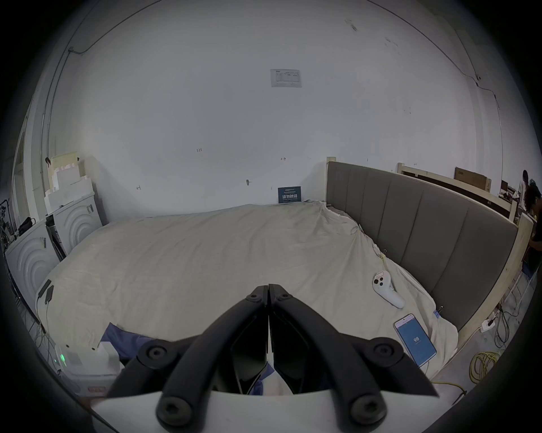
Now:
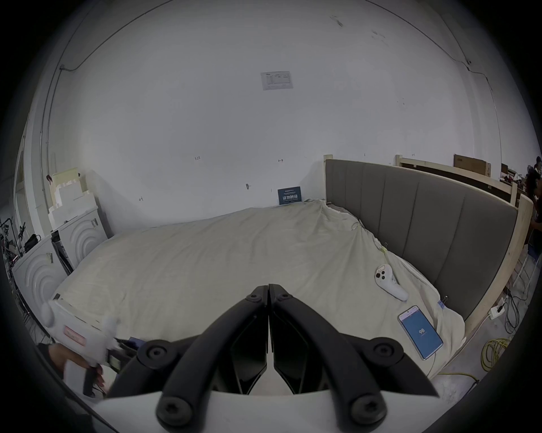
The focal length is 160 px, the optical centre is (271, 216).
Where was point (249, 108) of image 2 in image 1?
[256, 103]
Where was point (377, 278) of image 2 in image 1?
[375, 284]
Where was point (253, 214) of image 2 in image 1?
[251, 211]
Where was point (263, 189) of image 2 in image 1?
[263, 186]
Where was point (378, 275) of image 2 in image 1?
[376, 281]
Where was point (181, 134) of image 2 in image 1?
[185, 124]
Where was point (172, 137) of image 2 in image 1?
[175, 126]
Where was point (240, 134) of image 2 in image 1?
[245, 129]
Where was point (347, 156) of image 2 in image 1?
[350, 160]
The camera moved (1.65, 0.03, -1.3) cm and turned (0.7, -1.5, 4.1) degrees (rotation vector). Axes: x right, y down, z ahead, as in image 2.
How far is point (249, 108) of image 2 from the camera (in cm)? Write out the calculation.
Same point in image 1: (256, 103)
Lens distortion: too large to triangulate
Depth: about 97.6 cm
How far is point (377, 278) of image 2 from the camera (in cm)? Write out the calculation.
Same point in image 1: (375, 284)
Lens distortion: too large to triangulate
Depth: about 38.6 cm
